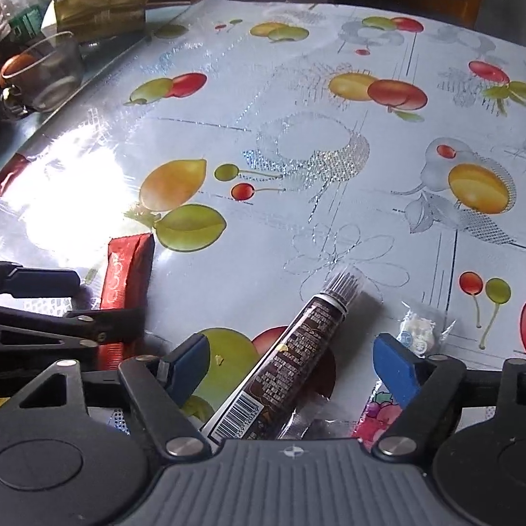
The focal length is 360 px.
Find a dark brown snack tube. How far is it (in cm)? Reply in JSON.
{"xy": [265, 396], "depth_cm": 17.2}
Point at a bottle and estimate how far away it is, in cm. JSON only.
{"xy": [23, 27], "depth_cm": 39.8}
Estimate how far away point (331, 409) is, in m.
0.178
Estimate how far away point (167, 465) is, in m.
0.052
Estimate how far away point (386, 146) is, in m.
0.288
